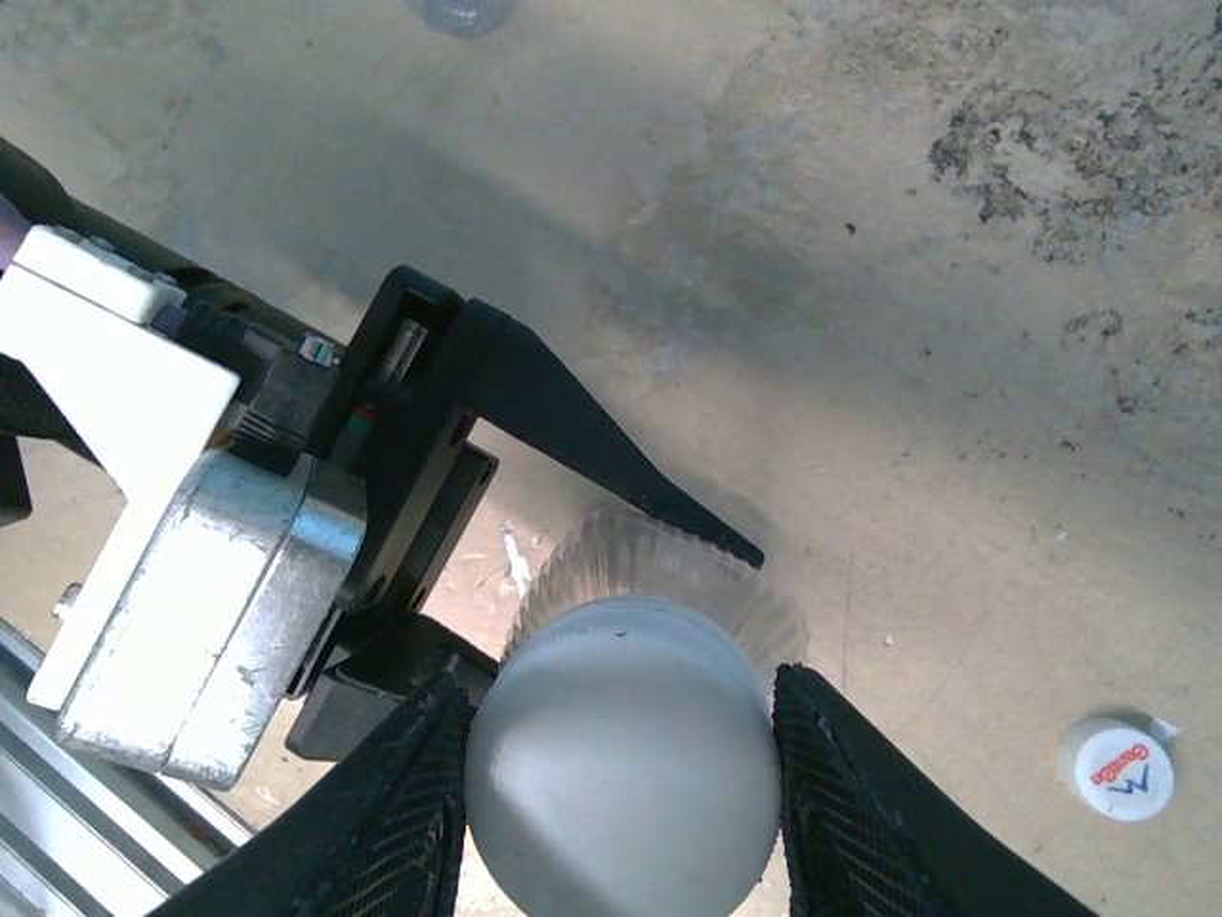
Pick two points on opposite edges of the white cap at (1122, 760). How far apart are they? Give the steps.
Actual span ≈ 3.1 cm
Opposite edges: (1091, 807), (1141, 732)
Span in the image = sqrt((1141 - 1091)^2 + (807 - 732)^2) = 90 px
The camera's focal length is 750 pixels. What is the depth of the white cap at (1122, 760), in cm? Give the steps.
Depth = focal length * actual span / span in the image = 750 * 3.1 / 90 = 25.8 cm
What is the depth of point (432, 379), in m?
0.155
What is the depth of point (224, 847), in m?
0.314
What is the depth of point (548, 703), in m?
0.090
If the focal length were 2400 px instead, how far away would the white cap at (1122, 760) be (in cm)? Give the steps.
Depth = focal length * actual span / span in the image = 2400 * 3.1 / 90 = 82.7 cm
